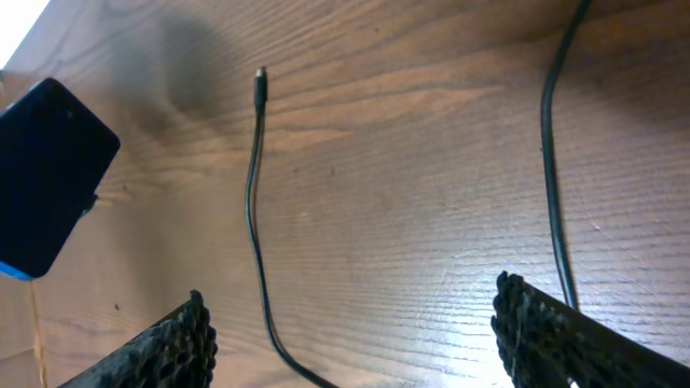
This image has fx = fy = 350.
### lateral delta fingertips to the phone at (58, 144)
213 mm left

### how far ahead of the gripper tips is the phone along its axis
177 mm

